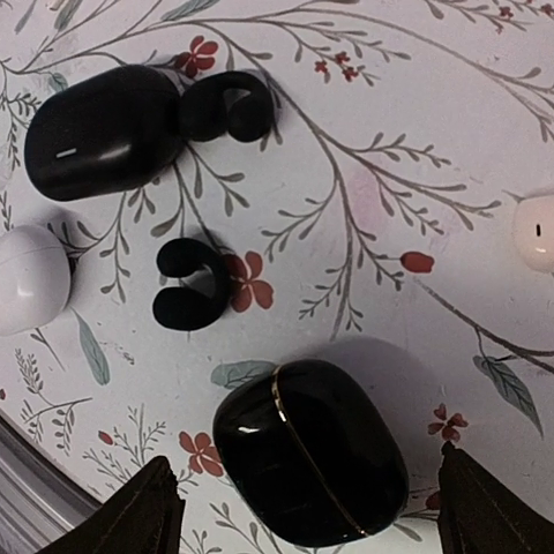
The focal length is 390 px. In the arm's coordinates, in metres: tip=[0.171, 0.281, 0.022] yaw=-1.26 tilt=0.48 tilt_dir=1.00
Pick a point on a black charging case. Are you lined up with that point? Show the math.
Black charging case: at (102, 137)
Going straight down, the gripper lands at: (308, 476)
Offset right in the image ≈ -0.056 m
Offset up in the image ≈ 0.091 m
Image right, in the arm's axes = (cos(yaw), sin(yaw)) = (cos(-1.26), sin(-1.26)) = (0.306, -0.952)
Image up, in the arm's axes = (-sin(yaw), cos(yaw)) = (0.952, 0.306)
Move = offset right × image right + offset up × image up = -0.056 × (0.306, -0.952) + 0.091 × (0.952, 0.306) = (0.069, 0.081) m
Target = tip + move = (0.171, 0.281) + (0.069, 0.081) = (0.240, 0.362) m
Length of the move = √(0.069² + 0.081²) = 0.106 m
Lined up (within 0.02 m)? 0.106 ≥ 0.02, so no
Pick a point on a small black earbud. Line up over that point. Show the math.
Small black earbud: at (204, 118)
Going straight down, the gripper lands at: (308, 476)
Offset right in the image ≈ -0.028 m
Offset up in the image ≈ 0.094 m
Image right, in the arm's axes = (cos(yaw), sin(yaw)) = (cos(-1.26), sin(-1.26)) = (0.306, -0.952)
Image up, in the arm's axes = (-sin(yaw), cos(yaw)) = (0.952, 0.306)
Move = offset right × image right + offset up × image up = -0.028 × (0.306, -0.952) + 0.094 × (0.952, 0.306) = (0.081, 0.055) m
Target = tip + move = (0.171, 0.281) + (0.081, 0.055) = (0.252, 0.336) m
Length of the move = √(0.081² + 0.055²) = 0.098 m
Lined up already (within 0.02 m)? 0.098 ≥ 0.02, so no
